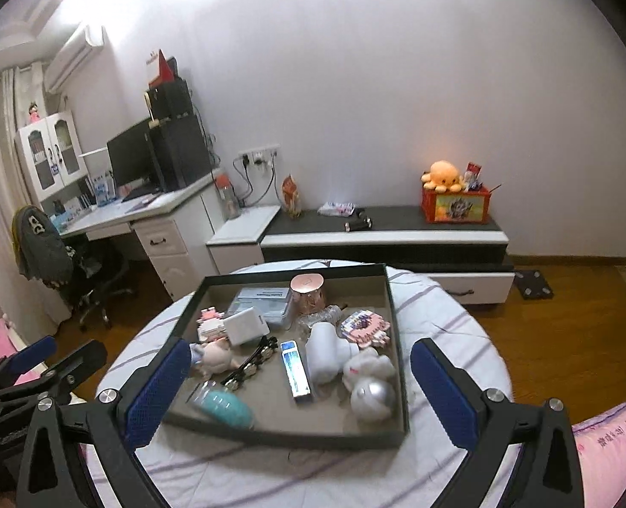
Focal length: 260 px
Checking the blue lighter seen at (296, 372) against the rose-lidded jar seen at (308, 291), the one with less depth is the blue lighter.
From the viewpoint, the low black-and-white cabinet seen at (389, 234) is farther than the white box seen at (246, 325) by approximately 811 millimeters.
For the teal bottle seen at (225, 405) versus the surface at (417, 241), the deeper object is the surface at (417, 241).
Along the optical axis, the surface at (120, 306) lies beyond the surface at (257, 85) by 473 millimeters.
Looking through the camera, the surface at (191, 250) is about 1175 millimeters away.
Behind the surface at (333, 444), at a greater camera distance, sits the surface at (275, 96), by 987 millimeters.
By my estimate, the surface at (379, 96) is 1084 millimeters from the camera.
